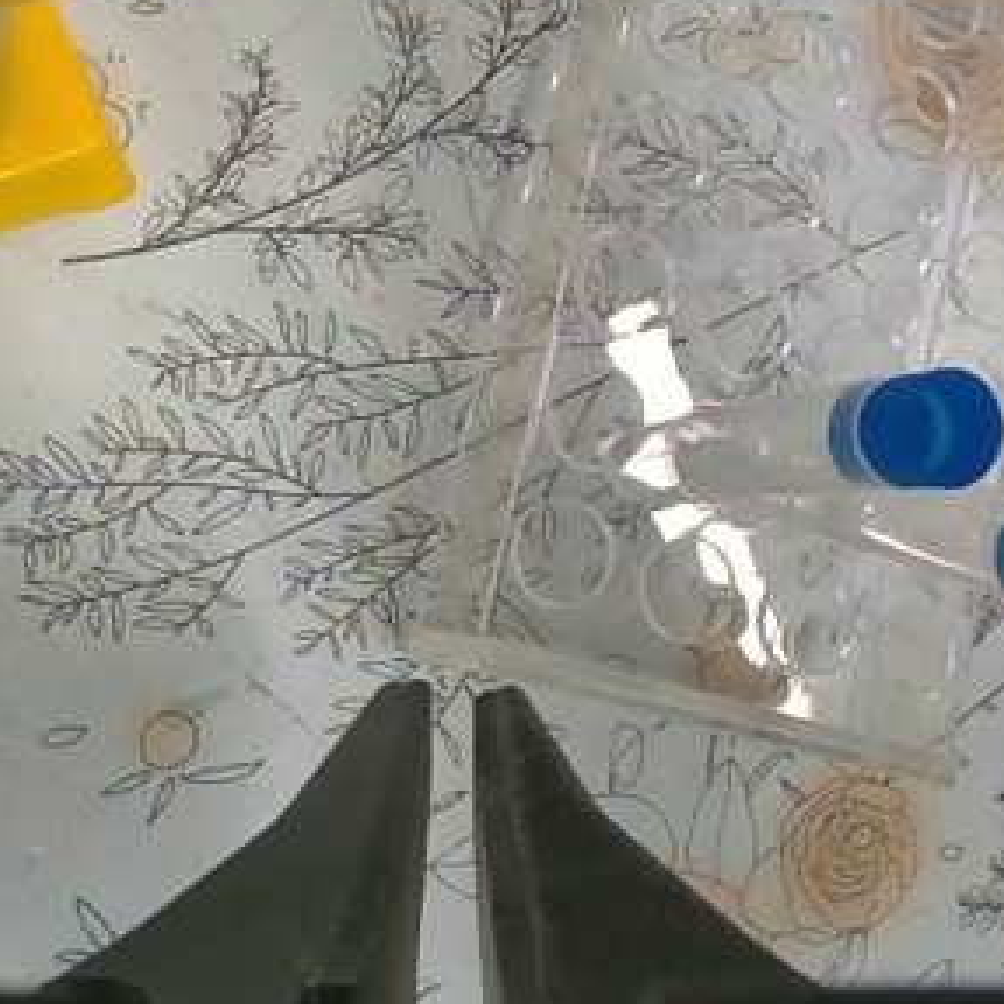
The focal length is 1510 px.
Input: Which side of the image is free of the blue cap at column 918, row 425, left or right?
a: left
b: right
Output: a
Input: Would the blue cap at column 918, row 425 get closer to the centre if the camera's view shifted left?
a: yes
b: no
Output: b
